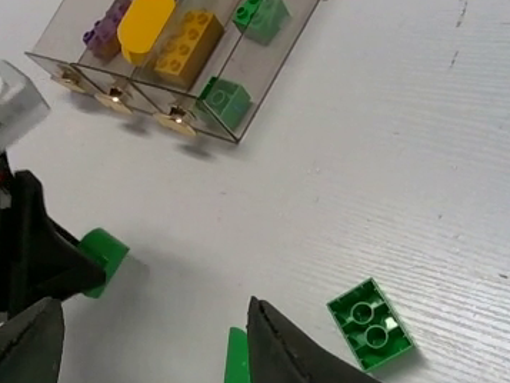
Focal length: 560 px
the green brick at x=237, y=377 left/right from fingers:
4.2cm right
left or right the green lego at x=376, y=335:
right
Euclidean distance to the orange lego at x=180, y=63 from fingertips:
37.8cm
